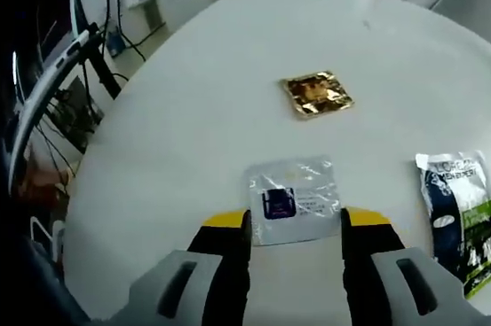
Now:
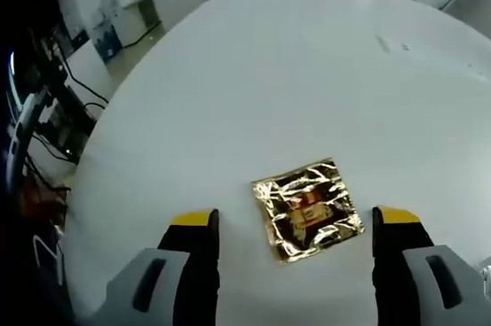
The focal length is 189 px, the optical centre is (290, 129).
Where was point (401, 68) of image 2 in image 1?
[381, 39]
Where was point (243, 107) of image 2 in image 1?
[271, 52]
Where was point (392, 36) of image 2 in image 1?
[377, 22]
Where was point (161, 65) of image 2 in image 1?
[196, 36]
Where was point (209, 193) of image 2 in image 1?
[251, 92]
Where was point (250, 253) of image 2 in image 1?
[282, 121]
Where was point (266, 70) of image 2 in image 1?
[284, 36]
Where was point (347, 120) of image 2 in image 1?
[341, 59]
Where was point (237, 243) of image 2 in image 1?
[272, 116]
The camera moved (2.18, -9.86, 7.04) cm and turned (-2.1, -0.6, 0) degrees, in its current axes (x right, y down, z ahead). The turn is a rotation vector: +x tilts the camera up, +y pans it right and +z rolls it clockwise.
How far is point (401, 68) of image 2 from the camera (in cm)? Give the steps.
In image 1: (381, 39)
Lens distortion: too large to triangulate
Depth ≈ 21.9 cm
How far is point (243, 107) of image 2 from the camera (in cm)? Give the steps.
In image 1: (271, 52)
Lens distortion: too large to triangulate
Depth ≈ 18.0 cm
